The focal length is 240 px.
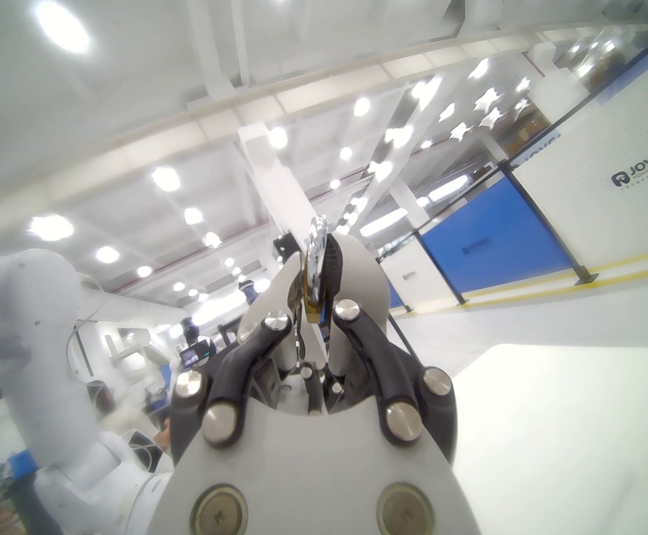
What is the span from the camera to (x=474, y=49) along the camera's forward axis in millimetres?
5600

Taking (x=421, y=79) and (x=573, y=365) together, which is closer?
(x=573, y=365)

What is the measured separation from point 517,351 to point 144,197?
5.992 metres

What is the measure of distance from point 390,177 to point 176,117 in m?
5.549

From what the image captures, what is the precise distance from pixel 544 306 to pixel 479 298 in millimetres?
1075

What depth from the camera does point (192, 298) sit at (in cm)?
774.2

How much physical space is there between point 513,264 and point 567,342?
1.134 metres

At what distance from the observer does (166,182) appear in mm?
4704

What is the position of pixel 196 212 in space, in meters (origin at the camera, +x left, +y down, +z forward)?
(3.035, -1.074, 5.778)

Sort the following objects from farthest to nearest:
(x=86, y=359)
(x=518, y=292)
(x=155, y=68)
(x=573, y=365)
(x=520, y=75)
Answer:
1. (x=520, y=75)
2. (x=86, y=359)
3. (x=155, y=68)
4. (x=518, y=292)
5. (x=573, y=365)

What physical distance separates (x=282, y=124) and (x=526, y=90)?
7.459 metres

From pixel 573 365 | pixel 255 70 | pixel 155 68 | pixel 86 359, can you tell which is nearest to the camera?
pixel 573 365

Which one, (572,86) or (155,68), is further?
(572,86)

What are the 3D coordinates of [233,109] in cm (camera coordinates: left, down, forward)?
(164.6, -273.2, 440.1)

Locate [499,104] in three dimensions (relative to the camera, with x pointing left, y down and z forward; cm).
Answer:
(-537.6, -466.6, 708.4)

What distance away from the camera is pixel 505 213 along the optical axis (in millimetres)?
2181

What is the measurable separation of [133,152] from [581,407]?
215.07 inches

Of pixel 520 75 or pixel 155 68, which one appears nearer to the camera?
pixel 155 68

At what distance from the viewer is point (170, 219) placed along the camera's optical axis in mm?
5586

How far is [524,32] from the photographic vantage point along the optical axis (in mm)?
6089

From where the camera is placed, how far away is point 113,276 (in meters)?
6.126

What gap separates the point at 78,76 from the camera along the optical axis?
3.020 metres

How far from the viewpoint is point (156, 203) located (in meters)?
5.012
